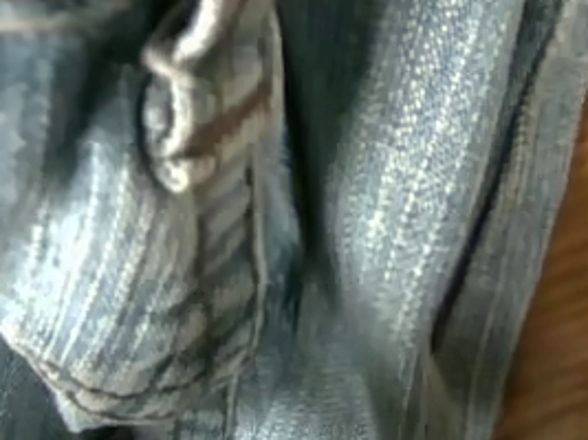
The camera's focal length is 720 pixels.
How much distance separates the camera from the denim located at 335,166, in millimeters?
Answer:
81 millimeters.
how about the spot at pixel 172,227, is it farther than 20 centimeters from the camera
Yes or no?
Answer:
no
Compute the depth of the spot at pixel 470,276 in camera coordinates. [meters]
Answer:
The camera is 0.085 meters from the spot at pixel 470,276.
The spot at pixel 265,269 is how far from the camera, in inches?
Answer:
The camera is 3.3 inches from the spot at pixel 265,269.
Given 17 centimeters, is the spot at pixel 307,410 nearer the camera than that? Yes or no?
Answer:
yes
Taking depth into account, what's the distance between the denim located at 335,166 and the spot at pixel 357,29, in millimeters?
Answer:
The distance is about 15 millimeters.
